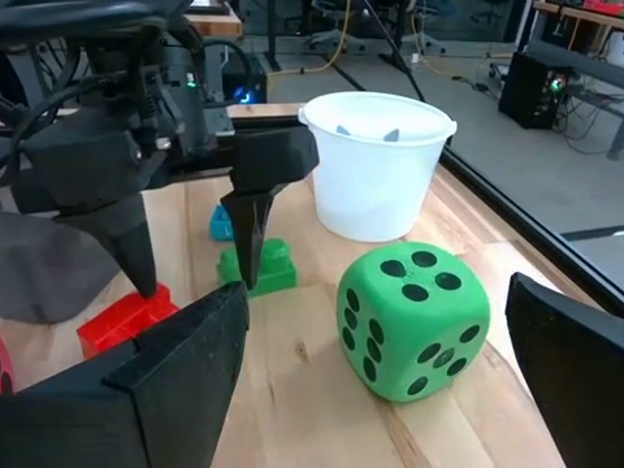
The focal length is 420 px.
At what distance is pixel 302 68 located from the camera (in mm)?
3685

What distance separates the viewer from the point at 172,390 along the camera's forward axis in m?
0.071

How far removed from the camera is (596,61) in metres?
2.720

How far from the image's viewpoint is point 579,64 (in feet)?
9.195

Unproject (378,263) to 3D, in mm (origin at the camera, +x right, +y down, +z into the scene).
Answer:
(45, 19, 280)

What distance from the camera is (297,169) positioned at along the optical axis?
0.237 m

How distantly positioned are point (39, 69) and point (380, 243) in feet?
4.822

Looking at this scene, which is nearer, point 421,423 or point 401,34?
point 421,423

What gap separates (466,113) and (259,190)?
329.6cm

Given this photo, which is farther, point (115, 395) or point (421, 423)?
point (421, 423)

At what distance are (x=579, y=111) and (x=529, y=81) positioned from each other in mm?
531

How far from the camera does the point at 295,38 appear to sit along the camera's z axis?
13.644 ft

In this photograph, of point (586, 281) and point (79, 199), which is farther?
point (586, 281)

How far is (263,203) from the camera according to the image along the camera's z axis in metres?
0.262

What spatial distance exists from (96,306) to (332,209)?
0.729ft

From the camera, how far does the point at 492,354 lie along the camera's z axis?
1.045 ft

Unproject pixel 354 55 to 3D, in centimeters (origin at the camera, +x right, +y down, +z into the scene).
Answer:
(43.7, -181.8, 424.9)
